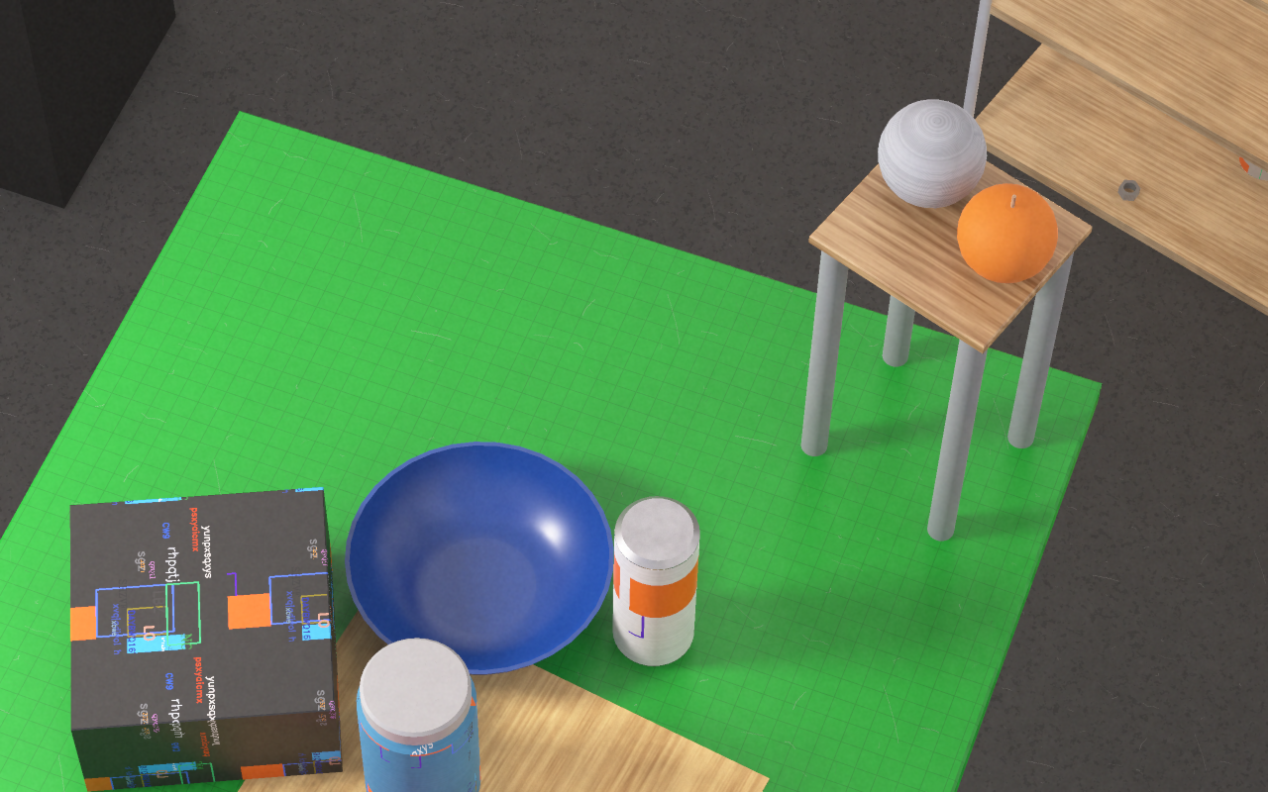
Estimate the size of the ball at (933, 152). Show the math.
Real span ≈ 6.5 cm
Edges: (894, 192), (970, 116)
Span in pixels = √((970 − 894)² + (192 − 116)²) = 107 px
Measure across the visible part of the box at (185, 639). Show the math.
Real span ≈ 16.4 cm
Edges: (70, 648), (335, 629)
Span in pixels = √((335 − 70)² + (648 − 629)²) = 266 px
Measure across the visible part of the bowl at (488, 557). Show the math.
Real span ≈ 17.2 cm
Edges: (359, 509), (603, 600)
Span in pixels = √((603 − 359)² + (600 − 509)²) = 260 px
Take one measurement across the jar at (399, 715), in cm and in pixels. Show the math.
Real span ≈ 7.2 cm
Edges: (358, 715), (476, 715)
Span in pixels = 476 − 358 = 118 px
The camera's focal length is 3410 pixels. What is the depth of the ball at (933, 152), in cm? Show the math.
Depth = focal length × real span / span in pixels = 3410 × 6.5 / 107 = 207.1 cm
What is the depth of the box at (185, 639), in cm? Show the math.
Depth = focal length × real span / span in pixels = 3410 × 16.4 / 266 = 210.2 cm
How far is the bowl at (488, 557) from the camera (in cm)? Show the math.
Depth = focal length × real span / span in pixels = 3410 × 17.2 / 260 = 225.6 cm
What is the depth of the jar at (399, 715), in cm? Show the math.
Depth = focal length × real span / span in pixels = 3410 × 7.2 / 118 = 208.1 cm
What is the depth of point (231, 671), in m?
2.110
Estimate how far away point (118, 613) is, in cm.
213.1
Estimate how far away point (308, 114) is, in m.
3.588
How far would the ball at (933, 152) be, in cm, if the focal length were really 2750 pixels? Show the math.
Depth = focal length × real span / span in pixels = 2750 × 6.5 / 107 = 167.1 cm
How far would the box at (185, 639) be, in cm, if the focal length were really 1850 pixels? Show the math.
Depth = focal length × real span / span in pixels = 1850 × 16.4 / 266 = 114.1 cm
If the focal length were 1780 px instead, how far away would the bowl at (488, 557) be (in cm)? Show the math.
Depth = focal length × real span / span in pixels = 1780 × 17.2 / 260 = 117.8 cm
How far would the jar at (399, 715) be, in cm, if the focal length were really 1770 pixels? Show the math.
Depth = focal length × real span / span in pixels = 1770 × 7.2 / 118 = 108.0 cm
